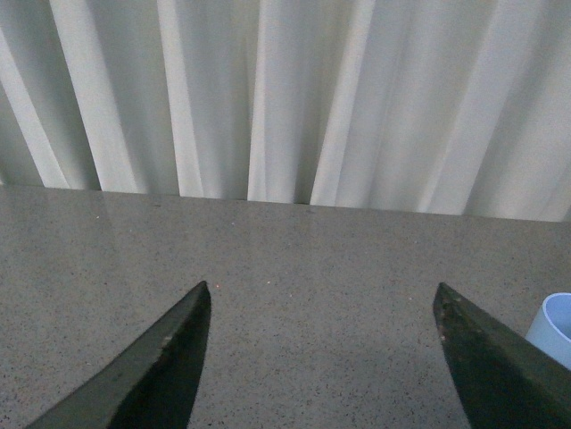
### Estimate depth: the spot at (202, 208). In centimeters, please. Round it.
66 centimeters

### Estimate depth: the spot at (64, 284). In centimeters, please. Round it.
47 centimeters

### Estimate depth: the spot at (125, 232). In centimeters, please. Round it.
58 centimeters

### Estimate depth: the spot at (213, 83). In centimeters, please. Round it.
56 centimeters

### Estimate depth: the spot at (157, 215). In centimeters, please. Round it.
63 centimeters

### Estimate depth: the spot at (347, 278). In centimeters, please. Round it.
51 centimeters

